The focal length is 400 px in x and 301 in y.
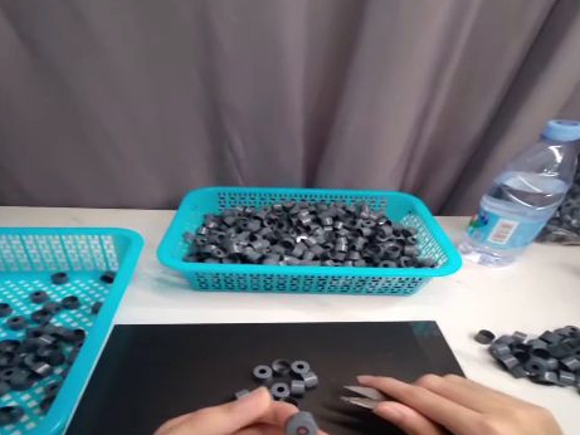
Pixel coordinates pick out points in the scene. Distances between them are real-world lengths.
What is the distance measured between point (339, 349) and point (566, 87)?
429 mm

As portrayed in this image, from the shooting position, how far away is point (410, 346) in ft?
1.085

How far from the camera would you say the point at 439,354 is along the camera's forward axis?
322 mm

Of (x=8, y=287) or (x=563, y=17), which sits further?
(x=563, y=17)

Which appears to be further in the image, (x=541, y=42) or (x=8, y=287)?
(x=541, y=42)

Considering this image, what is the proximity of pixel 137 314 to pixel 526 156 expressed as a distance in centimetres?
41.8

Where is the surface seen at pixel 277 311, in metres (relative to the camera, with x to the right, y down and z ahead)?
(-0.012, 0.118, 0.364)

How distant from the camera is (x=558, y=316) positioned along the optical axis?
378 mm

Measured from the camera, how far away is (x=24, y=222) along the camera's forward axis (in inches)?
20.77

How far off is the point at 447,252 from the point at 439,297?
64mm

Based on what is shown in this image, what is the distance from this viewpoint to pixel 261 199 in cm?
51.0

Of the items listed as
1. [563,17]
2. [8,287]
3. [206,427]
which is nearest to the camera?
[206,427]

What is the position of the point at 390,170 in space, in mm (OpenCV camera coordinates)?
(129, -76, 550)

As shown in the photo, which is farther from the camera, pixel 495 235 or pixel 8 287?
pixel 495 235

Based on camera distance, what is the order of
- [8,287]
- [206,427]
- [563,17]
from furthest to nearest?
[563,17]
[8,287]
[206,427]

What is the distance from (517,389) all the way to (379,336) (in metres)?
0.116

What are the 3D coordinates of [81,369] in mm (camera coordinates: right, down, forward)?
(-131, 125, 226)

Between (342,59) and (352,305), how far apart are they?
0.328 meters

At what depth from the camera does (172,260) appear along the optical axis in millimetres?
359

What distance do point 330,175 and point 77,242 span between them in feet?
1.031

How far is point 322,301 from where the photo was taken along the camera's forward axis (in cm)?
37.9

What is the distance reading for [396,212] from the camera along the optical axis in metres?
0.510

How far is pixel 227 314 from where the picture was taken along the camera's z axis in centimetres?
35.6
